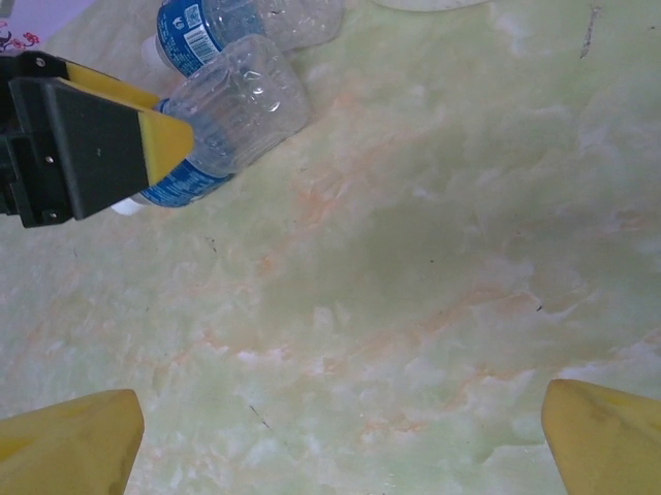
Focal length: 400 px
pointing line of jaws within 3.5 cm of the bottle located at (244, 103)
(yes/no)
no
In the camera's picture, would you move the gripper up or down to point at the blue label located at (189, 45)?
up
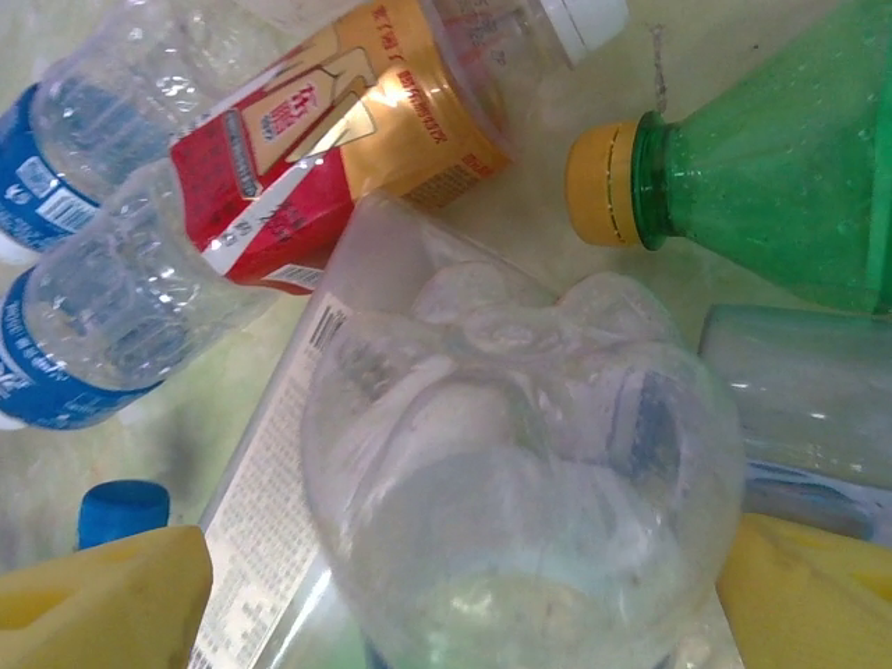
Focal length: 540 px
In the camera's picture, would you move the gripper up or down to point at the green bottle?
up
